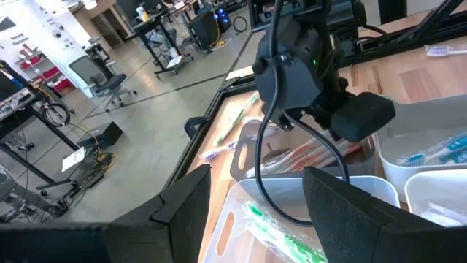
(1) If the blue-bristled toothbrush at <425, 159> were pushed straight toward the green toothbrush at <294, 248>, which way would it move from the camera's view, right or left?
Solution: left
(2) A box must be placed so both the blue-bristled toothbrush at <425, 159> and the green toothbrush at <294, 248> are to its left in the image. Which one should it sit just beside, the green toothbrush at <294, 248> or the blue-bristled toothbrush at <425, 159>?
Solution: the blue-bristled toothbrush
